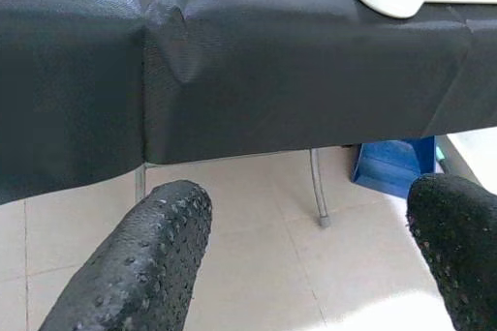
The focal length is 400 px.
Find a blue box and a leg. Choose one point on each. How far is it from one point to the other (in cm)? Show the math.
Blue box: at (388, 165), depth ≈ 109.4 cm
Leg: at (325, 221), depth ≈ 102.3 cm
Difference in the image plane ≈ 23.1 cm
Depth difference = 109.4 − 102.3 = 7.1 cm
Total distance = √(difference in the image plane² + depth difference²) = √(23.1² + 7.1²) = 24.2 cm
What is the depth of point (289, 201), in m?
1.030
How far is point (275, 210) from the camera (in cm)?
100.4
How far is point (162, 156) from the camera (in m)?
0.304
